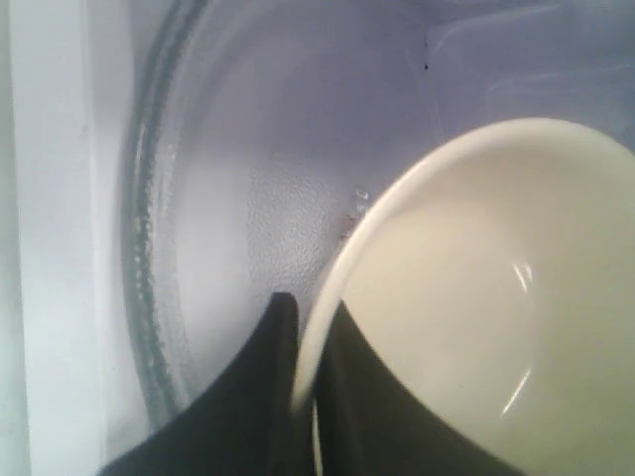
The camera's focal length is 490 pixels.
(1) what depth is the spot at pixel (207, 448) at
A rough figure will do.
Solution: 6 centimeters from the camera.
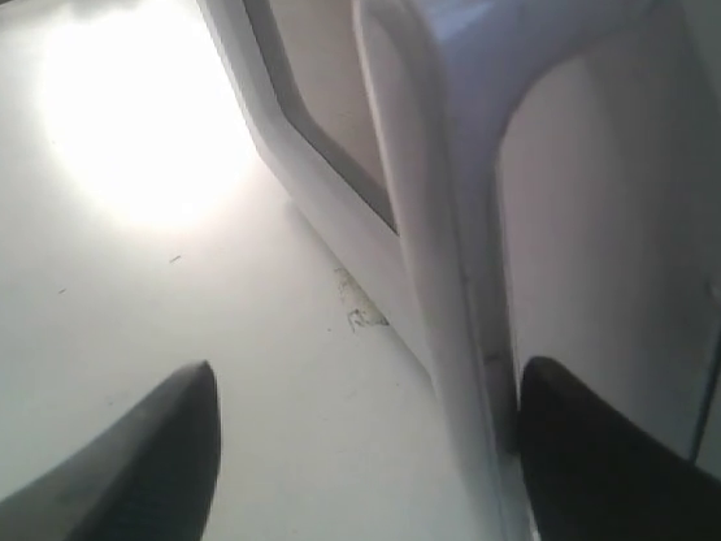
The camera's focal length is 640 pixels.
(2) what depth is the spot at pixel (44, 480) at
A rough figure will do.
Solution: 8 centimeters from the camera.
